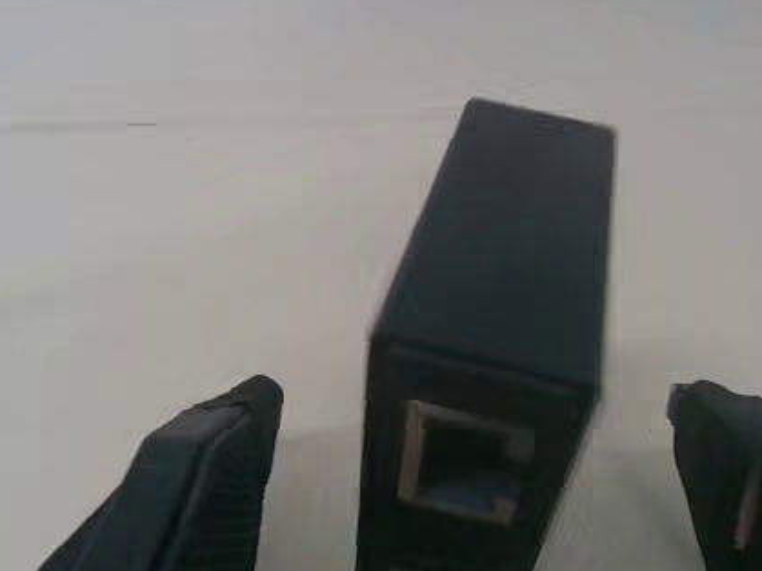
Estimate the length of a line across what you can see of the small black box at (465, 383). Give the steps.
True span ≈ 2.1 cm
Opposite edges: (368, 362), (593, 412)
Span in the image = √((593 - 368)² + (412 - 362)²) = 230 px
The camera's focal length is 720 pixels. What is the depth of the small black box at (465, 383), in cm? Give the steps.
Distance from the camera = focal length × true span / span in the image = 720 × 2.1 / 230 = 6.6 cm
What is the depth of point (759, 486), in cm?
7.4
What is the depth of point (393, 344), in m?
0.065
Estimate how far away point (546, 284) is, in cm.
7.1
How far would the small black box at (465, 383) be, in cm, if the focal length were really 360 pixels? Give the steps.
Distance from the camera = focal length × true span / span in the image = 360 × 2.1 / 230 = 3.3 cm
